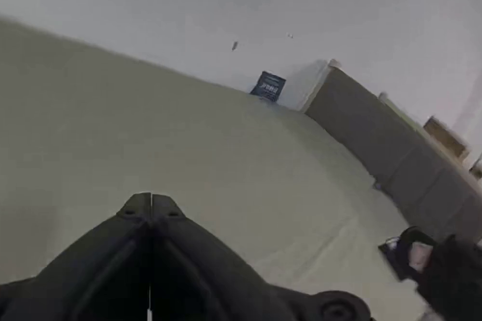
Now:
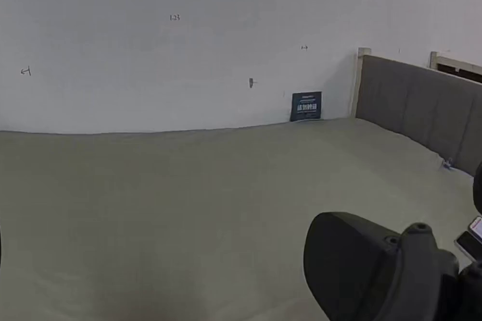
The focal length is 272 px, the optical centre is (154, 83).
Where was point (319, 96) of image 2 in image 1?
[282, 83]
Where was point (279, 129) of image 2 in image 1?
[238, 98]
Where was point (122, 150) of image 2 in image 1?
[101, 65]
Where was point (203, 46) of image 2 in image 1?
out of view
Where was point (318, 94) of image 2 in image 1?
[282, 81]
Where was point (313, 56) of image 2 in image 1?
[293, 47]
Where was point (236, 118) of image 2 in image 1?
[207, 72]
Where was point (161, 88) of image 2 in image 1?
[153, 17]
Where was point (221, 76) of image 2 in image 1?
[211, 28]
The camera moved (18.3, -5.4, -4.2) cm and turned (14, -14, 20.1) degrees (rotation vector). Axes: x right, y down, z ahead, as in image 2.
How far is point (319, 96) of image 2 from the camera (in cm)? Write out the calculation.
In image 1: (282, 83)
Lens distortion: too large to triangulate
Depth ≈ 119.3 cm
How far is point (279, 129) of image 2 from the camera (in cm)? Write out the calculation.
In image 1: (238, 98)
Lens distortion: too large to triangulate
Depth ≈ 107.4 cm
